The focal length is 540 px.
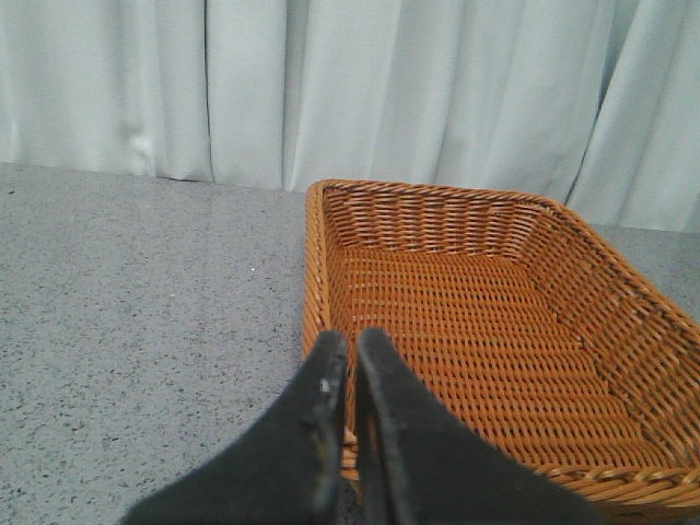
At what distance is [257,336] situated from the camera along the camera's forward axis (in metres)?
0.378

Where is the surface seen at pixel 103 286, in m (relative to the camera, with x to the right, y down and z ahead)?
(-0.187, 0.034, 0.411)

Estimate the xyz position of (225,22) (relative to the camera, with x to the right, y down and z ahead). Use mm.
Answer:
(-124, -216, 537)

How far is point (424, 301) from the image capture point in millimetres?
424

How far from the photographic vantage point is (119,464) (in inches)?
10.68

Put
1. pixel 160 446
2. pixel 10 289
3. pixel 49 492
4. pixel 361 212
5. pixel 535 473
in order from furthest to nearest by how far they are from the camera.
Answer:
1. pixel 361 212
2. pixel 10 289
3. pixel 160 446
4. pixel 49 492
5. pixel 535 473

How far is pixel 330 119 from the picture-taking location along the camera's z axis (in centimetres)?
59.6

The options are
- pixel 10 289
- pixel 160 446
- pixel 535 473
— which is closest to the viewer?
pixel 535 473

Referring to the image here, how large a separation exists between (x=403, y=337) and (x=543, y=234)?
0.638 feet

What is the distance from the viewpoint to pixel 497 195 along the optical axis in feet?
1.655

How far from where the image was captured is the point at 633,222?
2.264 feet

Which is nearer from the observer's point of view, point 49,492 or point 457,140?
point 49,492

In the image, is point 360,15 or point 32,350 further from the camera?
point 360,15

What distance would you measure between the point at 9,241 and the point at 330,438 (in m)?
0.477

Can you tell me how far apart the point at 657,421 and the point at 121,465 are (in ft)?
0.977

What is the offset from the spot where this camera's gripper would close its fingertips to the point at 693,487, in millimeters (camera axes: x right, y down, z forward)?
(138, 66, 102)

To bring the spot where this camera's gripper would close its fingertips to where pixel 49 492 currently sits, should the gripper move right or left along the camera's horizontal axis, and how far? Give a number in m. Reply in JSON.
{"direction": "left", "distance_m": 0.139}

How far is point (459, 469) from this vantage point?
0.062 m

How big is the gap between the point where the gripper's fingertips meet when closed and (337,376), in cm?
3.1

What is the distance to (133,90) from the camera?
57.2cm

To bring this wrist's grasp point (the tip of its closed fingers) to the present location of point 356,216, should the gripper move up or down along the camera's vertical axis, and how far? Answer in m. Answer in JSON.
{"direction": "up", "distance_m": 0.056}

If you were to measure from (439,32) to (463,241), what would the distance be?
22.6 centimetres

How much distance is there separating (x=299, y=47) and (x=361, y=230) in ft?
0.708

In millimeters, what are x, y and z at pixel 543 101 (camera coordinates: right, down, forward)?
(205, -149, 579)

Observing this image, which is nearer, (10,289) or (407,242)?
(10,289)

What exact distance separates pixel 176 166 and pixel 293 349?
328 mm

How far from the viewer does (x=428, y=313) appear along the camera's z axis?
1.348ft
